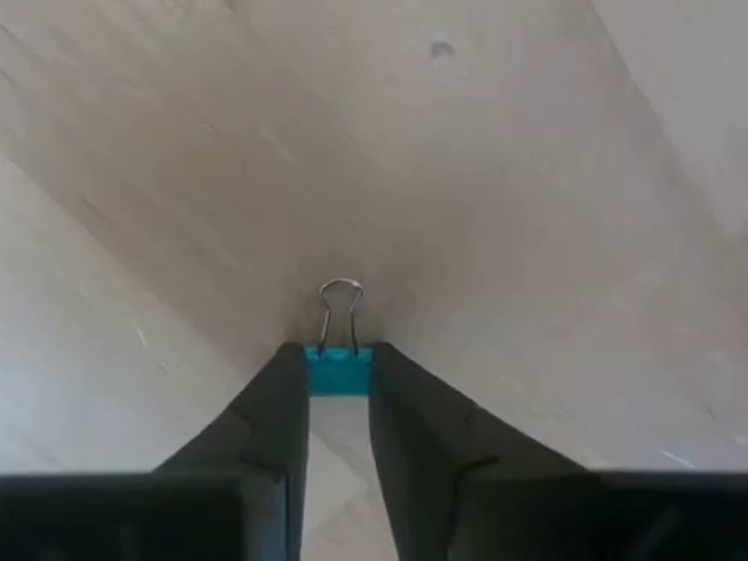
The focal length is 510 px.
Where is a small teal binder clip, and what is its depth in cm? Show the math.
Position in the image: (337, 365)
Edge pixels: (338, 278), (338, 396)
Size in pixels = 396 − 278 = 118 px
Physical size ≈ 2.3 cm
Distance from the camera = focal length × physical size ÷ size in pixels = 510 × 2.3 ÷ 118 = 9.9 cm
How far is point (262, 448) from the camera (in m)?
0.06
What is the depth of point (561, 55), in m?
0.09
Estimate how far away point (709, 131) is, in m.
0.09
